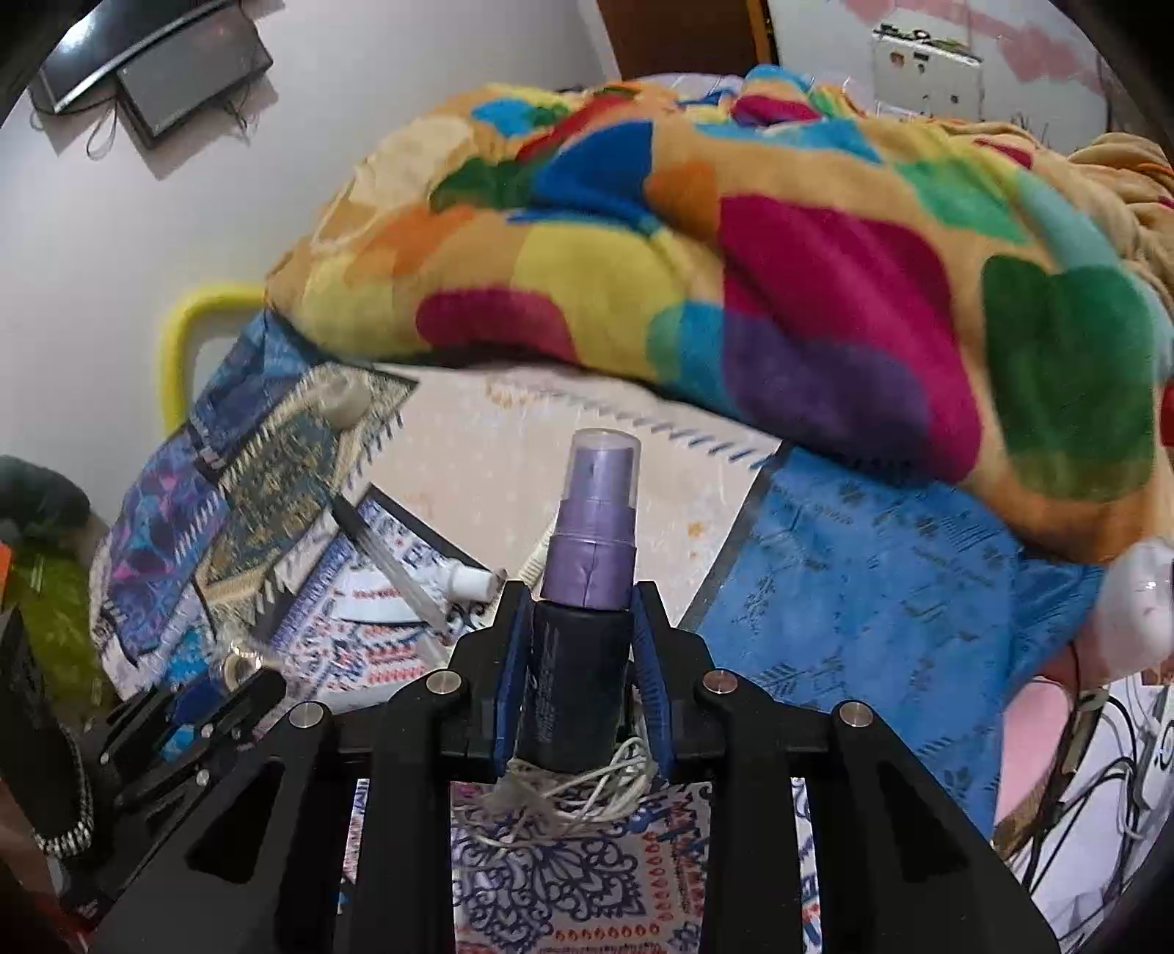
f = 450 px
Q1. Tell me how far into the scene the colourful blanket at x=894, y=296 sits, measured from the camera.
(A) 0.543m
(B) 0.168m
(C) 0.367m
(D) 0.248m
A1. B

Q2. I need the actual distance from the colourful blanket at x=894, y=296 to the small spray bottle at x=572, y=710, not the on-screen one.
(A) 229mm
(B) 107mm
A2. A

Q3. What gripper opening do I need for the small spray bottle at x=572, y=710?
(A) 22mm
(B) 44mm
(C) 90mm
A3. A

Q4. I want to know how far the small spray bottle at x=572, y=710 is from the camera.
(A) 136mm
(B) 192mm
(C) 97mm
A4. C

